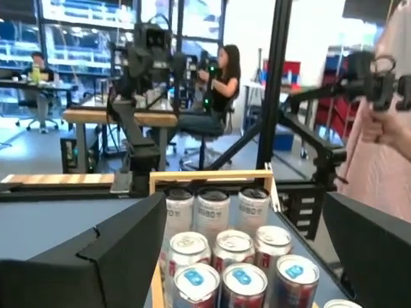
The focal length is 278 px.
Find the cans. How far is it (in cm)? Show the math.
Pixel: (234, 255)
Edge pixels: (214, 254), (253, 242)
Apparent size = √((253 - 214)² + (254 - 242)²) = 41 px
Actual size ≈ 5.7 cm
Distance = focal length × actual size / apparent size = 278 × 5.7 / 41 = 38.6 cm
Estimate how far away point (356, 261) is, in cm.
8.4
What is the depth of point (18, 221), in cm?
58.6
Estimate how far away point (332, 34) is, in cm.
303.7
